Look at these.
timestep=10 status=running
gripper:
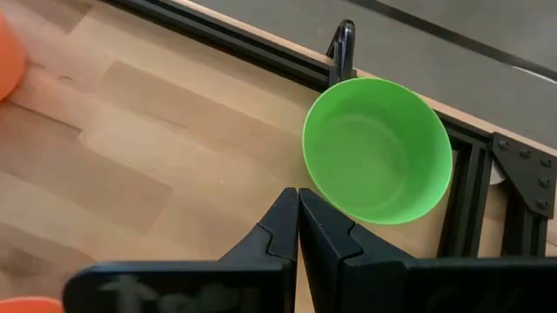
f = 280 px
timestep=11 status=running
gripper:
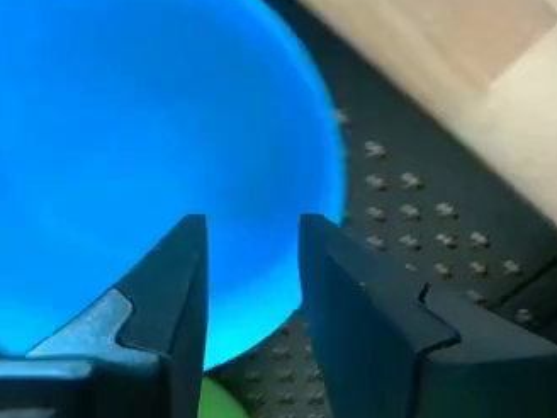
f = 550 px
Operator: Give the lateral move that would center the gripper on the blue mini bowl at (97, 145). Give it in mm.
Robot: 47 millimetres to the left
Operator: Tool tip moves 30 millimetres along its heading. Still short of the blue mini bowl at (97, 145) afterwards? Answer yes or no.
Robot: yes
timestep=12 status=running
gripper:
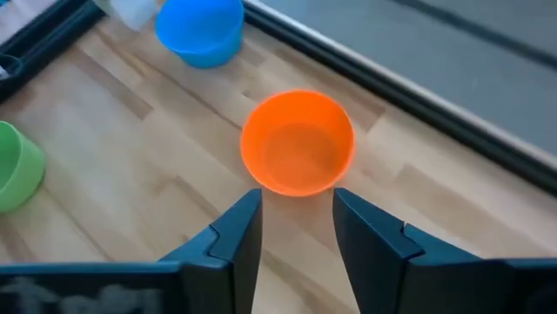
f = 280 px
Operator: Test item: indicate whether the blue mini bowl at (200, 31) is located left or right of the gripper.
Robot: left
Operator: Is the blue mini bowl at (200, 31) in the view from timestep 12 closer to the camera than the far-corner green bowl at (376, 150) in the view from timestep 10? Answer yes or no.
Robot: no
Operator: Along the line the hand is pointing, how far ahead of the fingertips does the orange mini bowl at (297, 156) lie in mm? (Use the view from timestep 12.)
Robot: approx. 219 millimetres
